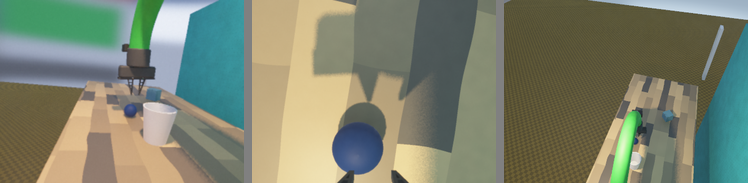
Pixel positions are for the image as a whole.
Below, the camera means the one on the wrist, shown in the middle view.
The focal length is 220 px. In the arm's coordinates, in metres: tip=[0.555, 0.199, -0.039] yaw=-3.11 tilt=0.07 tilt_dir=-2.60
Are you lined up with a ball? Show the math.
Ball: pixel (357, 147)
Where the gripper would land: (369, 156)
Error right in the picture ≈ -0.009 m
Error up in the picture ≈ 0.007 m
Picture right, in the arm's axes = (cos(yaw), sin(yaw)) = (cos(-3.11), sin(-3.11)) = (-1.000, -0.032)
Picture up, in the arm's axes = (-sin(yaw), cos(yaw)) = (0.032, -1.000)
Move = error right × picture right + error up × picture up = -0.009 × (-1.000, -0.032) + 0.007 × (0.032, -1.000) = (0.009, -0.007) m
Goal = tip + move = (0.555, 0.199) + (0.009, -0.007) = (0.564, 0.192) m
Length of the move = √(0.009² + (-0.007)²) = 0.011 m
Lined up (within 0.02 m)? 0.011 < 0.02, so yes
